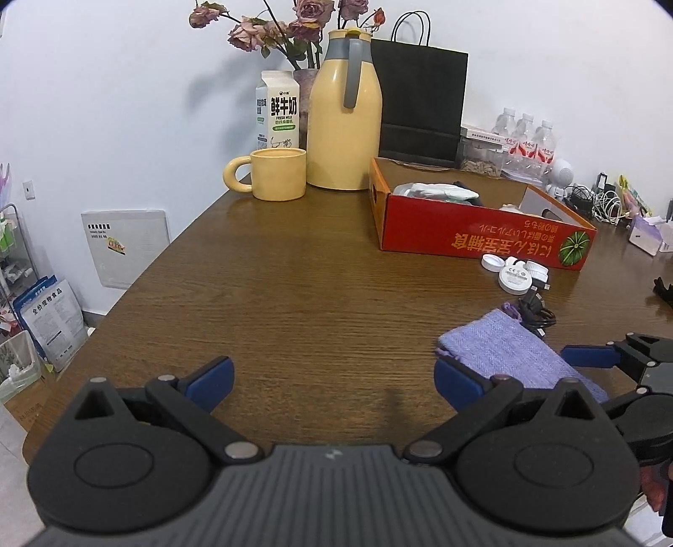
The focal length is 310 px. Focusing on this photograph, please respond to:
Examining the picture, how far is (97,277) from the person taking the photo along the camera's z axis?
104.3cm

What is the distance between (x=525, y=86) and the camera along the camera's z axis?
1.989 feet

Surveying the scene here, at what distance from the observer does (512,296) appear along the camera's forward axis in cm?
30.4

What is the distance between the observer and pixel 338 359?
22.4 centimetres

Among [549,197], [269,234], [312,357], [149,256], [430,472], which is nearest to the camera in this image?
[430,472]

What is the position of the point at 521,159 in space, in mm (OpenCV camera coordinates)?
(491, -319, 675)

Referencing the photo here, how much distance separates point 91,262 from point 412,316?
1.292m

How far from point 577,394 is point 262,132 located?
670 mm

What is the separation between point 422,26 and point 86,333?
1.731 meters

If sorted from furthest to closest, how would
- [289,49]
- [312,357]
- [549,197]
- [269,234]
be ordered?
[289,49]
[549,197]
[269,234]
[312,357]

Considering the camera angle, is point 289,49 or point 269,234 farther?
point 289,49

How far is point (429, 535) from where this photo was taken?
0.036 metres

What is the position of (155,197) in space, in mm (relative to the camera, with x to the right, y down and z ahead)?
(-565, -264, 854)

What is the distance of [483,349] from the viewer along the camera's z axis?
0.230 m

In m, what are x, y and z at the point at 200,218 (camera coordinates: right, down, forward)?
(-0.200, -0.093, 0.434)

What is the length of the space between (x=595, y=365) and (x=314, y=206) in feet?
1.419

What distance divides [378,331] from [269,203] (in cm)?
32.8

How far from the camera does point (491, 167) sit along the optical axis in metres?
0.629

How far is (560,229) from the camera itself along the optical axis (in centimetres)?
33.5

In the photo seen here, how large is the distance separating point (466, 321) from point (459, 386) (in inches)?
6.71

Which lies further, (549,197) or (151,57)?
(151,57)

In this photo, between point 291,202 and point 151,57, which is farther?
point 151,57

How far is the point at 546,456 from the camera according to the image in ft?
0.156
